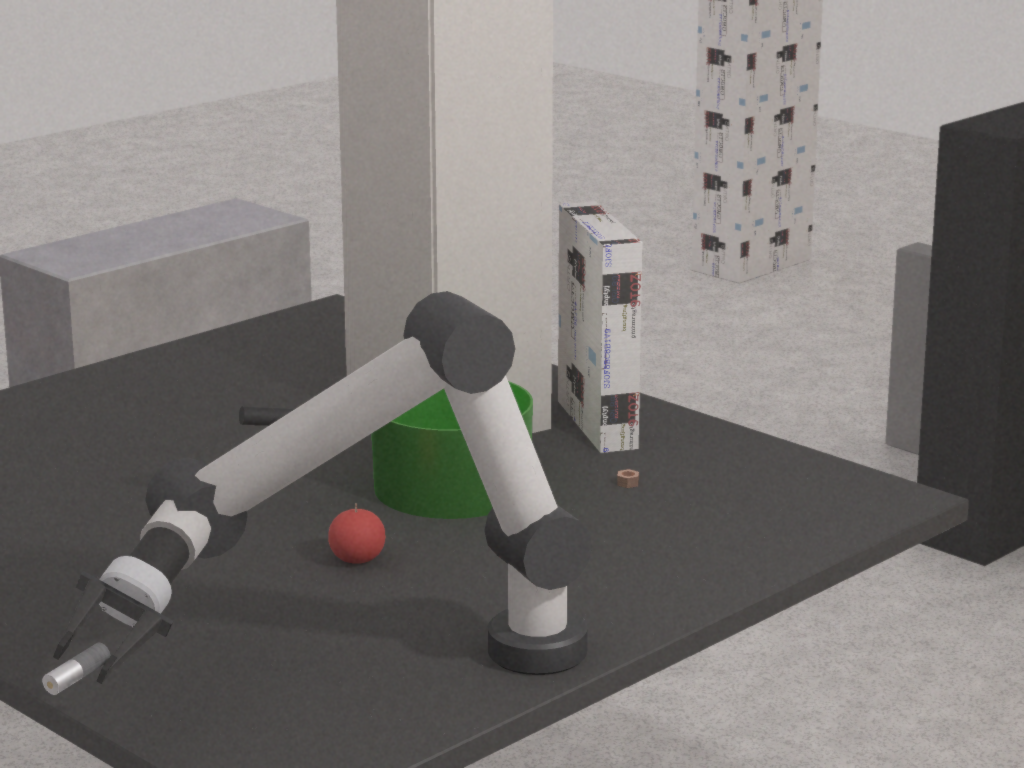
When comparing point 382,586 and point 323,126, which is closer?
point 382,586

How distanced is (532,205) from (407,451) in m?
0.386

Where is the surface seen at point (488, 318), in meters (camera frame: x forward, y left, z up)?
(2.193, 0.023, 0.063)

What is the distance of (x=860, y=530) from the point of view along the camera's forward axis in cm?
270.1

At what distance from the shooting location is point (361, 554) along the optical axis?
2588 mm

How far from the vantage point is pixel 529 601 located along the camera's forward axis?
234.6 cm

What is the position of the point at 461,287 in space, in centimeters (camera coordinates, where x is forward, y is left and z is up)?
(287.4, 6.4, 12.2)

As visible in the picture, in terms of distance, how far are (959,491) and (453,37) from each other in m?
2.015

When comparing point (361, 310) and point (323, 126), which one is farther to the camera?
point (323, 126)

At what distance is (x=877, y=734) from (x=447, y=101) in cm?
154.2

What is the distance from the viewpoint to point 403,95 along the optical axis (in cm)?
282.9

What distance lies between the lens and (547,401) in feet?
9.849

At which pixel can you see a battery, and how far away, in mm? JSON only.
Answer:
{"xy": [76, 668], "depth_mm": 2129}

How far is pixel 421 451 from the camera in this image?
271.0cm

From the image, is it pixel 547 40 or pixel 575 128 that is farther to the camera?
pixel 575 128

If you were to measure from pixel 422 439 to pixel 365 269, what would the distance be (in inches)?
14.92

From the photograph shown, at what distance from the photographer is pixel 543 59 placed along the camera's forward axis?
111.88 inches

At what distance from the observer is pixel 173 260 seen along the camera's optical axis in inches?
161.37
